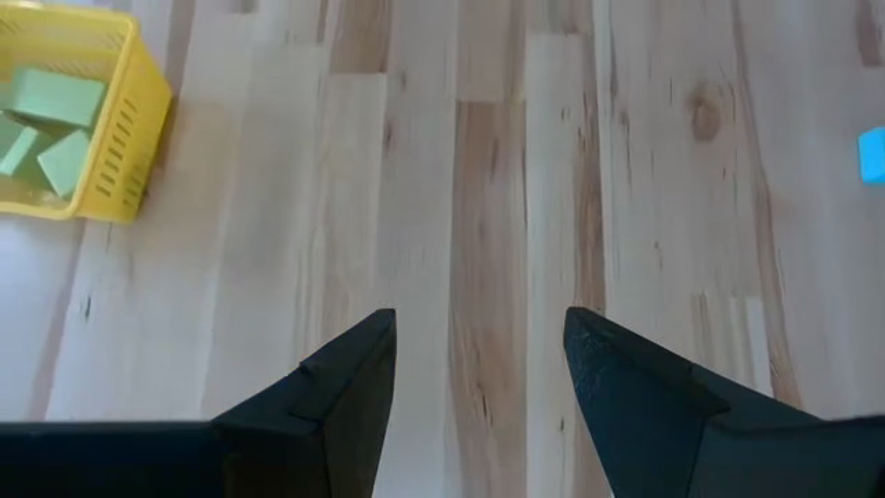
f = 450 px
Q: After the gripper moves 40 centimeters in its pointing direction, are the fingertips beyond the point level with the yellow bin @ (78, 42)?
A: Yes
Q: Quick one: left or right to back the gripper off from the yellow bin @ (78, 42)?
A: right
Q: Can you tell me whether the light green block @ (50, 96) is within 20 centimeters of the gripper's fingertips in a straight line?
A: No
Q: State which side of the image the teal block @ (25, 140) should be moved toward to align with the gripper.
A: right
